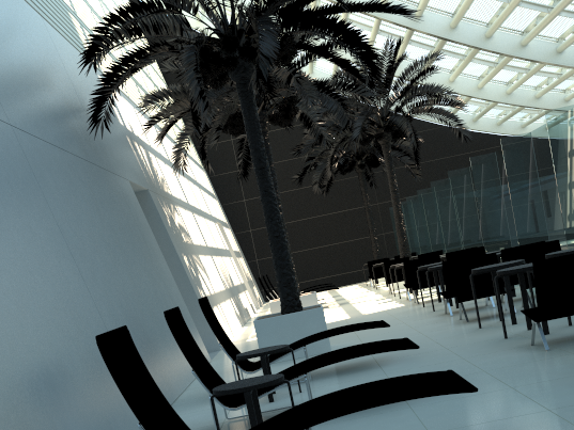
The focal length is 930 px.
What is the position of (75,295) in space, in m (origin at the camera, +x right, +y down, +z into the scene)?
(-1.98, 0.75, 8.70)

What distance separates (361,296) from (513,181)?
11.7m

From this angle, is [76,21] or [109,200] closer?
[109,200]

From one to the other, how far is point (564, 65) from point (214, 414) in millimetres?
21082

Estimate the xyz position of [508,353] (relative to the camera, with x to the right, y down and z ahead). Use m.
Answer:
(2.23, 1.40, 9.34)

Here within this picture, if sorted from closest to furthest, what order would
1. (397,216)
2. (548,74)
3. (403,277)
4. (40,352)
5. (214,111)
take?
(40,352)
(214,111)
(403,277)
(397,216)
(548,74)

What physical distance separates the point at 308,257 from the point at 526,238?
22.7 meters

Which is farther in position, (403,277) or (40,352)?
(403,277)

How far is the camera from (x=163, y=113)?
18.5 m

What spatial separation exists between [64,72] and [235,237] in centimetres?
2422

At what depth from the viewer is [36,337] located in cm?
697

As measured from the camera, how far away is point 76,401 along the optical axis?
23.5ft

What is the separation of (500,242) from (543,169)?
11.2ft

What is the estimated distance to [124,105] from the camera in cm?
2014

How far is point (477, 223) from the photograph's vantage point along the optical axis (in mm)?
21539

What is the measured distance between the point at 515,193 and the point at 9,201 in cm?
1000

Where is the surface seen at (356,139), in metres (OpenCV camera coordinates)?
(1.94, -2.06, 26.91)

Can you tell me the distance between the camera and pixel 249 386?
6.70 metres

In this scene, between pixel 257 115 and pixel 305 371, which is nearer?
pixel 305 371

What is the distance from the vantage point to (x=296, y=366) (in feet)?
27.6

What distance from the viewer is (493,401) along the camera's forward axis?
273 inches

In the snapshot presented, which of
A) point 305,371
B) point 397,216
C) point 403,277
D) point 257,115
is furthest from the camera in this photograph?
point 397,216

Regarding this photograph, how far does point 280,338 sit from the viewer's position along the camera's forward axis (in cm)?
1303
